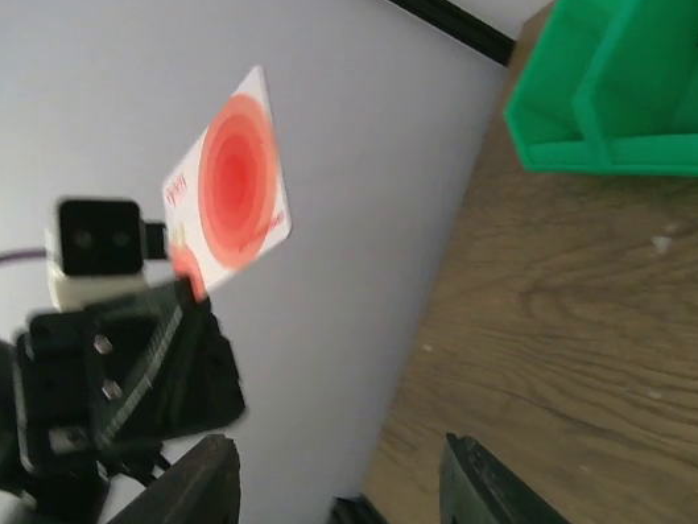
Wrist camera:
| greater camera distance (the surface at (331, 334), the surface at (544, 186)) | The surface at (331, 334). |
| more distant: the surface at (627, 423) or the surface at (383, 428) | The surface at (383, 428). |
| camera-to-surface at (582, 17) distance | 51.4 cm. |
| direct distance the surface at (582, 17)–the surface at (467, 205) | 26.0 cm. |
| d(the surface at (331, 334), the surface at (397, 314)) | 10.5 cm. |
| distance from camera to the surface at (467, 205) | 70.8 cm. |
